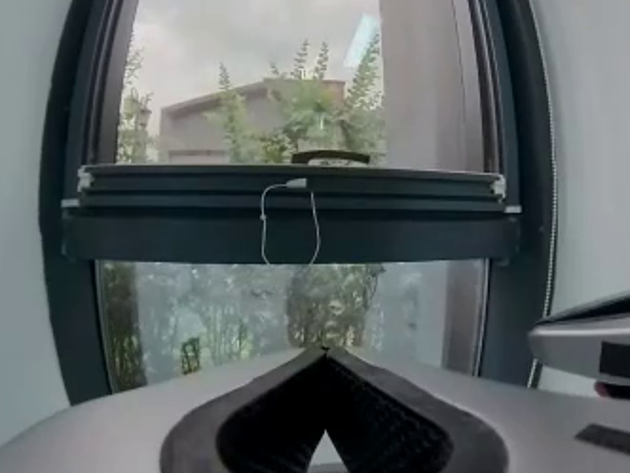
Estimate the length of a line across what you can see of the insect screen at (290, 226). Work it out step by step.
True size ~ 13.3 cm
Opposite edges: (290, 164), (290, 263)
Size in pixels = 263 - 164 = 99 px
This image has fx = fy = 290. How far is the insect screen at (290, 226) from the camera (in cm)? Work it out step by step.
Distance = focal length * true size / size in pixels = 290 * 13.3 / 99 = 39.0 cm
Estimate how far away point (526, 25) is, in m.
0.388
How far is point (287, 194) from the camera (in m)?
0.372
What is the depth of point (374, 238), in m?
0.397
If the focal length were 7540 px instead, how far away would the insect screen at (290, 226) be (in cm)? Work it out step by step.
Distance = focal length * true size / size in pixels = 7540 * 13.3 / 99 = 1012.9 cm
